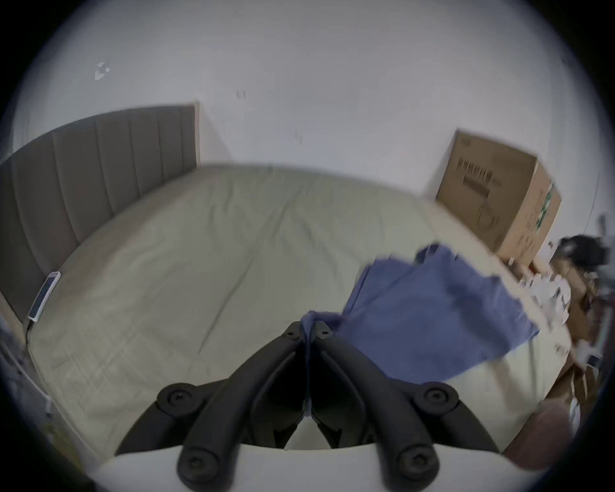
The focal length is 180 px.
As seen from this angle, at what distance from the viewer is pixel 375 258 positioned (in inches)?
15.05

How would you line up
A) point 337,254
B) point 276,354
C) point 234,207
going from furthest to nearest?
point 234,207 > point 337,254 > point 276,354

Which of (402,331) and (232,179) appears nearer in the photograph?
(402,331)

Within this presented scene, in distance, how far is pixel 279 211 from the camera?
52.7cm

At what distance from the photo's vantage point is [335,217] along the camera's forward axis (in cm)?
53.6

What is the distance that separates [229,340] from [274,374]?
0.189 metres

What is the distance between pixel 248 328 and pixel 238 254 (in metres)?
0.167

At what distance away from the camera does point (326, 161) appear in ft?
3.092

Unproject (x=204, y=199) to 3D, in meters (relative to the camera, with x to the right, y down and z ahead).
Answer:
(-0.352, -0.158, 0.554)

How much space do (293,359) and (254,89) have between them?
110.6 centimetres

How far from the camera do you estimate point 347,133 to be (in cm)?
84.8

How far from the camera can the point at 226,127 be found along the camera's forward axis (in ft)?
2.708

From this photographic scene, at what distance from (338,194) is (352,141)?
39.2cm

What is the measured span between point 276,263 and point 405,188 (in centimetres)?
100.9

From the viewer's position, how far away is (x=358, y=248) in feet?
1.385

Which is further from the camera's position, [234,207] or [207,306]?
[234,207]

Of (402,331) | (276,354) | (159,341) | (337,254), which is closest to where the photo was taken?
(276,354)

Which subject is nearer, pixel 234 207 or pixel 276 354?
pixel 276 354

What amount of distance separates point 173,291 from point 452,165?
54.09 inches

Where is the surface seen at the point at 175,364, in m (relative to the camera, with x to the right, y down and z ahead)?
(-0.167, 0.149, 0.162)

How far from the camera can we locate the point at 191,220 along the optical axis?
1.427 ft

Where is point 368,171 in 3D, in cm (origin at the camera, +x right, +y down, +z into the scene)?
(34.5, -42.2, 96.5)

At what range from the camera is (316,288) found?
30.8 centimetres
